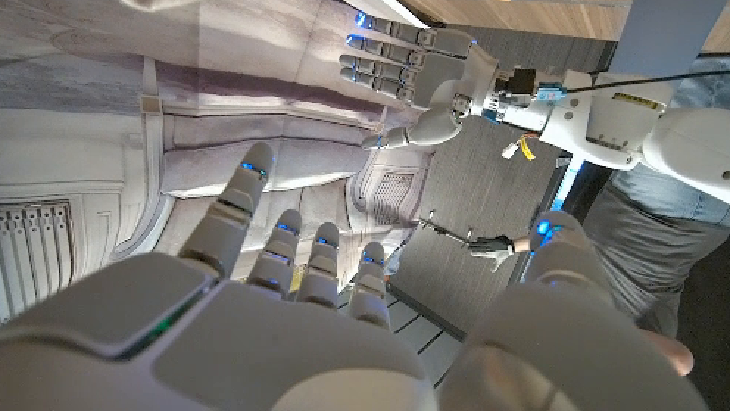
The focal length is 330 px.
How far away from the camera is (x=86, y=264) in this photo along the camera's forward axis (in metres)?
0.491

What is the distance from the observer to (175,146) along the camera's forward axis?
52.7 centimetres

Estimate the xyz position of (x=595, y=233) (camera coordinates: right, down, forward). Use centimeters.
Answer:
(85.3, 9.9, 120.0)

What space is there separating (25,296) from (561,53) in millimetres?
2262

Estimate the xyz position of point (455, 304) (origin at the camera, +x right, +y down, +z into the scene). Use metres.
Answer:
(0.753, 0.764, 2.665)

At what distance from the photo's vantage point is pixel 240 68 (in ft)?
1.898

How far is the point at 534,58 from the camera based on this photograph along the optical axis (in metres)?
1.907

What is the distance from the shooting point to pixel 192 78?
20.19 inches

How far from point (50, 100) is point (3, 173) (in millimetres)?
96

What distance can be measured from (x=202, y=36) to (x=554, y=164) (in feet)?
7.199

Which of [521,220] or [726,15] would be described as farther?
[521,220]

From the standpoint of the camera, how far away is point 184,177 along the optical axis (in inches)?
22.26

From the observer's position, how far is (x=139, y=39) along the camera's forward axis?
457mm

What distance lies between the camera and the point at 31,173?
411mm

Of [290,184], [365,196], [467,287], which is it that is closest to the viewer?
[290,184]

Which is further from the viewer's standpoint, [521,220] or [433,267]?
[433,267]

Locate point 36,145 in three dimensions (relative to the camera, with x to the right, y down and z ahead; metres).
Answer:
(-0.404, -0.067, 0.407)

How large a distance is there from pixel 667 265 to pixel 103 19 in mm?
1527

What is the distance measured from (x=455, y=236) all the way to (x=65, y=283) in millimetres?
2277

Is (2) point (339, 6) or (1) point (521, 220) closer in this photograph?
(2) point (339, 6)

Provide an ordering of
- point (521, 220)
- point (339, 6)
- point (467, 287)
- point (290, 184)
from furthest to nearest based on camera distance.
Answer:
point (467, 287) > point (521, 220) > point (290, 184) > point (339, 6)

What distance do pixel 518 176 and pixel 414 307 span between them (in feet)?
4.275

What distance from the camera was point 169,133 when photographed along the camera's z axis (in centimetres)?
51.4
